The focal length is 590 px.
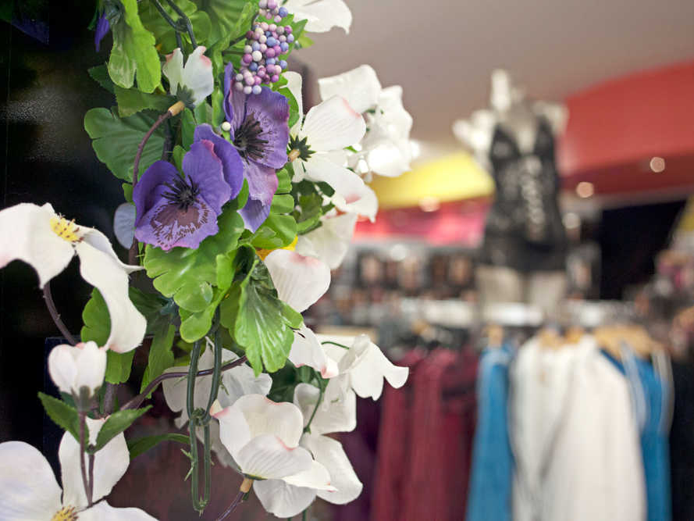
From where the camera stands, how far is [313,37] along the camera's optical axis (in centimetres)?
170

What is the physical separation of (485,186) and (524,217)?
193cm

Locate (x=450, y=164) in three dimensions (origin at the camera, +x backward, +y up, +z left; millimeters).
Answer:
(-4949, 810, -870)

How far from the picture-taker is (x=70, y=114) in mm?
497

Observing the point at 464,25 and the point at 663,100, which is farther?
the point at 663,100

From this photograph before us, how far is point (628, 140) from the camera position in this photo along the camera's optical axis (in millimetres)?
3135

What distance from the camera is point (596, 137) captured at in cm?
330

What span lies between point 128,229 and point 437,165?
186 inches

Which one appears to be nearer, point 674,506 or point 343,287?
point 674,506

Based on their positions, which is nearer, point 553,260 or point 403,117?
point 403,117

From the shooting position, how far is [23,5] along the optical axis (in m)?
0.44

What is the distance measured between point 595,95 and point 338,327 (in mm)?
1979

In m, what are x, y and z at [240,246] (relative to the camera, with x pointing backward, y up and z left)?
(-0.42, 0.01, 0.08)

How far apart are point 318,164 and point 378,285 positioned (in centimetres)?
558

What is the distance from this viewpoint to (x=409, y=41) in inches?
101

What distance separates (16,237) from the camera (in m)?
0.32

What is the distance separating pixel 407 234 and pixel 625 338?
4287 millimetres

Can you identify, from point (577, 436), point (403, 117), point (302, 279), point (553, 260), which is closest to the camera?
point (302, 279)

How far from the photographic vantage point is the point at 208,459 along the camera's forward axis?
0.43m

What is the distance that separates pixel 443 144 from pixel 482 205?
3.82 feet

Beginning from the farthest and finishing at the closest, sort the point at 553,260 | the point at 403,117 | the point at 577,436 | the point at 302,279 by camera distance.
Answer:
the point at 553,260 → the point at 577,436 → the point at 403,117 → the point at 302,279

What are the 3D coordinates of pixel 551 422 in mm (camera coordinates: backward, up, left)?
(-1936, -538, -678)

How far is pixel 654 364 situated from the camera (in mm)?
2102
